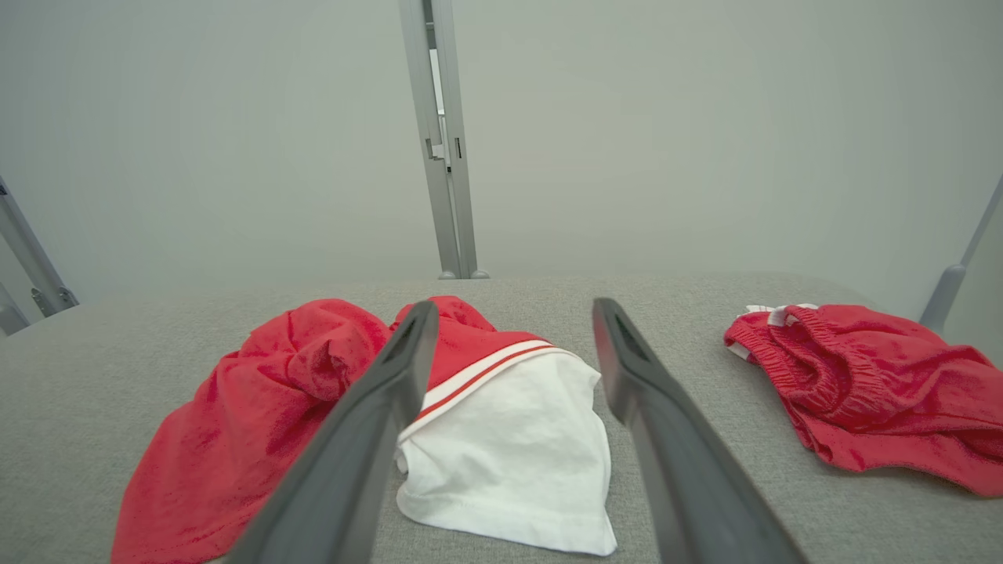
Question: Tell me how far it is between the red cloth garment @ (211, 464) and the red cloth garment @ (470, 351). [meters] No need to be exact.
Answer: 0.16

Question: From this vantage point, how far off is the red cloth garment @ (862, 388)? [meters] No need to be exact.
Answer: 0.22

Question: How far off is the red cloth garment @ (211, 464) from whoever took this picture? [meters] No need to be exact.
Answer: 0.22

